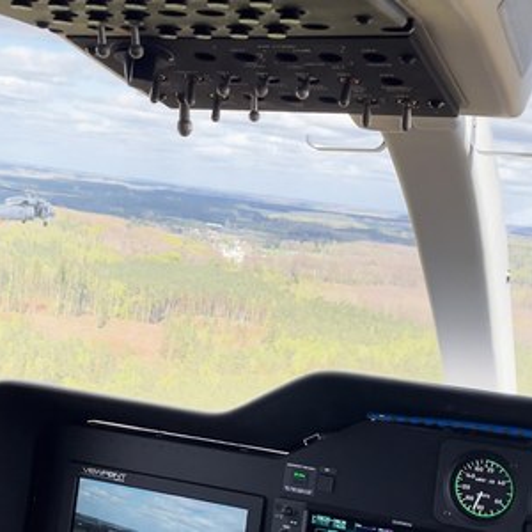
- What is the depth value of the round instrument dial at 483,488? Roughly is fine. Tell me briefly.
- Around 1.6 metres.
- At what distance from the camera does the surface at 297,284 appear? Roughly is fine. Tell me briefly.
- Depth: 1.8 metres.
- Could you tell me how far apart the round instrument dial at 483,488 and the surface at 297,284 really are? Roughly is fine. Answer in a sentence.
- That's roughly 0.3 metres.
- From this vantage point, how far off is the surface at 485,348? Roughly is fine. Tell me briefly.
- Approximately 1.8 metres.
- I'd like the distance from the camera to the surface at 156,284. Roughly is fine. Answer in a sentence.
- It's 1.8 metres away.
- How far into the scene is the surface at 172,414, counting from the camera? Roughly is fine. Tell me briefly.
- Close to 1.7 metres.
